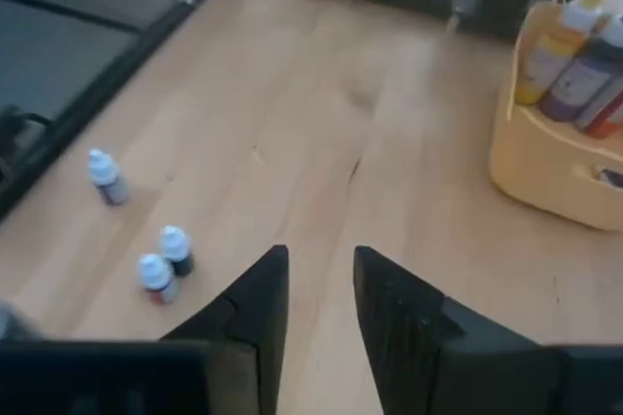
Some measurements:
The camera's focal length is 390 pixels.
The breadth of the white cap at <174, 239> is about 0.7 in.
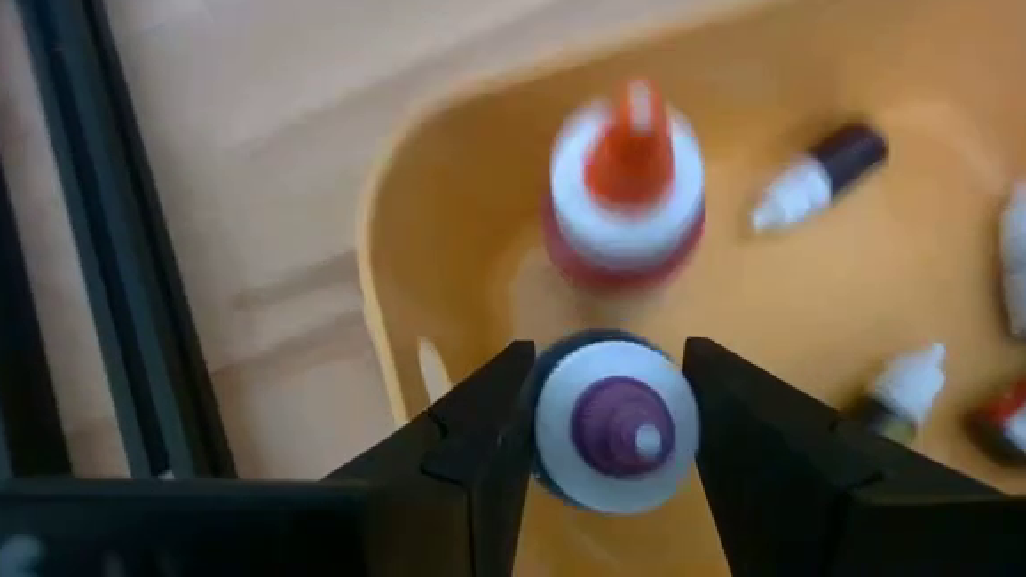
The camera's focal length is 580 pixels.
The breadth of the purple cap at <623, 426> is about 0.6 in.
